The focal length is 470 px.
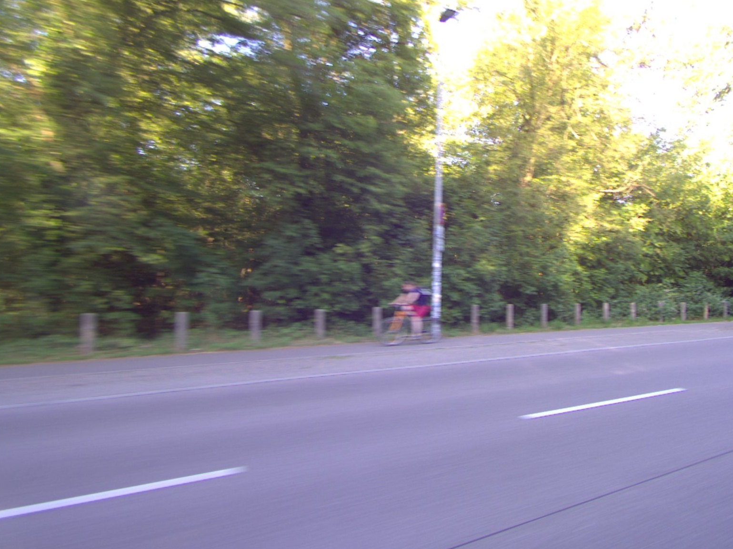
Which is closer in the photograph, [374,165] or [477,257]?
[374,165]

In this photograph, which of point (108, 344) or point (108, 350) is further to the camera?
point (108, 344)

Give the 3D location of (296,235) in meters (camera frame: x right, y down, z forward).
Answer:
(-2.07, -1.14, 14.29)

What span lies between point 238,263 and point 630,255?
1543 cm

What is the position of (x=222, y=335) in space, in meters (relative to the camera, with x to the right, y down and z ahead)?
(-3.51, 1.45, 11.84)

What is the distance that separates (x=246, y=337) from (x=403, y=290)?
520 centimetres

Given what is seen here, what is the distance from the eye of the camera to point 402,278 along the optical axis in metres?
14.3

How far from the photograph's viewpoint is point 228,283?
44.3 feet

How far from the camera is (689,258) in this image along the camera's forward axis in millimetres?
23245

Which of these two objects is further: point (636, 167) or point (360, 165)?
point (636, 167)

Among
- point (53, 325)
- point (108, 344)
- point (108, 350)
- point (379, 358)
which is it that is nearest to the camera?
point (379, 358)

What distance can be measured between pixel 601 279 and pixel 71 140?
17.5 metres

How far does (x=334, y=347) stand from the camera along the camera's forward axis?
10.3 meters

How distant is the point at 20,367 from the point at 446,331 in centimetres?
847

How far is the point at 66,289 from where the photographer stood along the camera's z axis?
1125cm

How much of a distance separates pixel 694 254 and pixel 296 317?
70.3 ft

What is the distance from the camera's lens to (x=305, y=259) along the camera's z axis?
12457mm

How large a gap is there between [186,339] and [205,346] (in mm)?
908

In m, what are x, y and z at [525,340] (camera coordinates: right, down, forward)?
(3.84, 1.53, 11.02)

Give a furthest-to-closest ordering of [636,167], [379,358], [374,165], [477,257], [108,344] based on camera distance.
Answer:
[636,167], [477,257], [374,165], [108,344], [379,358]

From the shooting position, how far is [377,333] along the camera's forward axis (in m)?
12.6

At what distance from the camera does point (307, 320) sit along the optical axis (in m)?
13.2

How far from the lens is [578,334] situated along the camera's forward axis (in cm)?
1244
